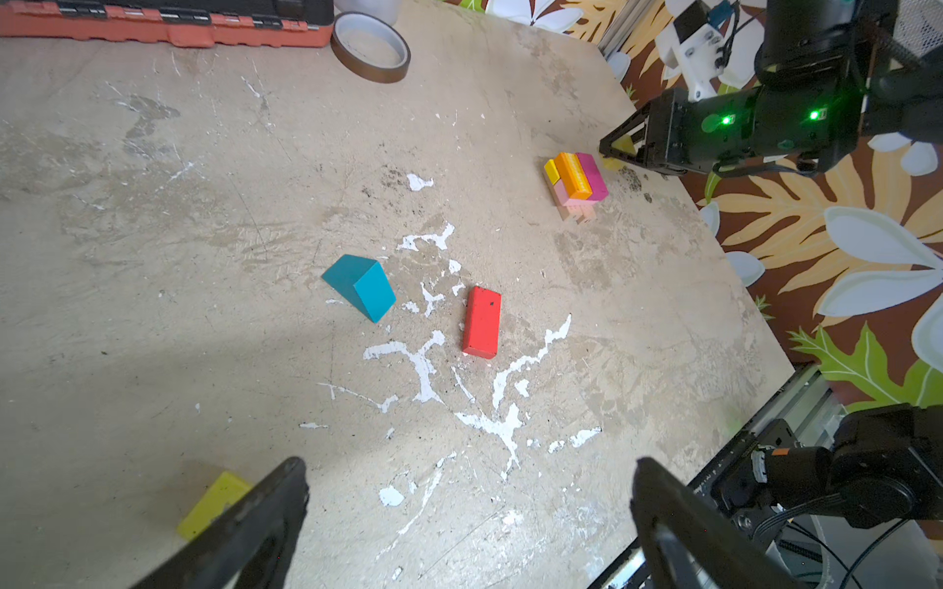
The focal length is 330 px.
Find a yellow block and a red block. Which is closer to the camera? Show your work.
Yellow block: pixel (213, 504), depth ≈ 17.4 cm
Red block: pixel (482, 321), depth ≈ 30.5 cm
Depths: 17.4 < 30.5
Closer: yellow block
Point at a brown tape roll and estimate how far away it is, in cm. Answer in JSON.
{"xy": [371, 47], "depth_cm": 40.7}
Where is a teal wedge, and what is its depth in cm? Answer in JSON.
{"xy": [361, 285], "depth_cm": 25.9}
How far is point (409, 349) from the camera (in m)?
0.282
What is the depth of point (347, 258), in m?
0.283
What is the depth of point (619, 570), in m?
0.285
